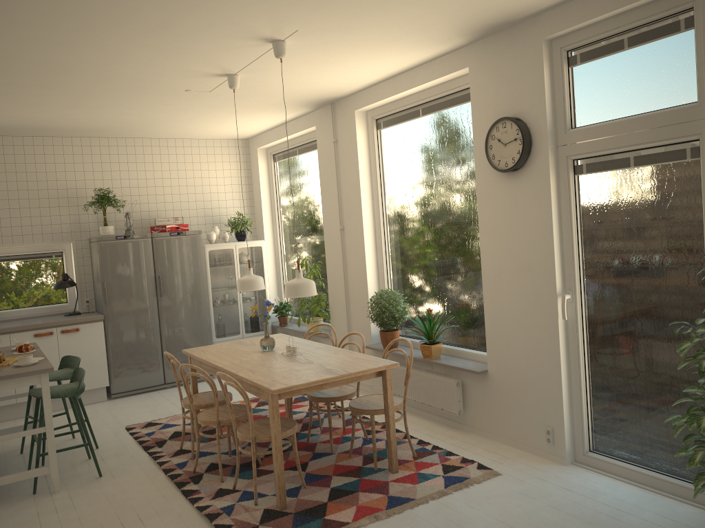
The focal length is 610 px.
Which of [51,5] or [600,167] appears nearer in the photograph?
[51,5]

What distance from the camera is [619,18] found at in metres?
3.47

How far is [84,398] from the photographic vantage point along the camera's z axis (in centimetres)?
641

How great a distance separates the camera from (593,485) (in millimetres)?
3672

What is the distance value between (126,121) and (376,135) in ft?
8.41

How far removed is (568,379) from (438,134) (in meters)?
2.20

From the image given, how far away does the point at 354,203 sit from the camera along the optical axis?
5874 millimetres

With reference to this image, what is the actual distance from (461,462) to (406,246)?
2054 millimetres

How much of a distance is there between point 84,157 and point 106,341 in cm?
209

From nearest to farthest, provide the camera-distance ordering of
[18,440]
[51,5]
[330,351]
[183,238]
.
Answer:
[51,5] → [330,351] → [18,440] → [183,238]

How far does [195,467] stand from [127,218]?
3423mm

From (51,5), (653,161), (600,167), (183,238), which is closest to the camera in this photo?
(51,5)

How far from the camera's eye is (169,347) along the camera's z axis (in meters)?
6.86

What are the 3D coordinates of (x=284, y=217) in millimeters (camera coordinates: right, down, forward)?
(-846, -524, 7615)

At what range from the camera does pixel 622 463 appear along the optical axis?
147 inches

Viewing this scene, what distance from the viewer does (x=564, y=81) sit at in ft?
12.6

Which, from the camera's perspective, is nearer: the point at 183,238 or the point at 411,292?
the point at 411,292

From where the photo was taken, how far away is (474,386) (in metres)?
4.67

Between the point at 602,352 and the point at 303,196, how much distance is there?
4169 millimetres

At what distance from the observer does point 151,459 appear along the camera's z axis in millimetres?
4663

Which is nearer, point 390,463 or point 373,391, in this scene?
point 390,463

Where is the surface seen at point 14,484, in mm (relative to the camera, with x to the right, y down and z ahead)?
(-2416, 1611, 4369)

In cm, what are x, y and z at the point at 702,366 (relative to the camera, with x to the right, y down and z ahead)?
(151, 46, 263)
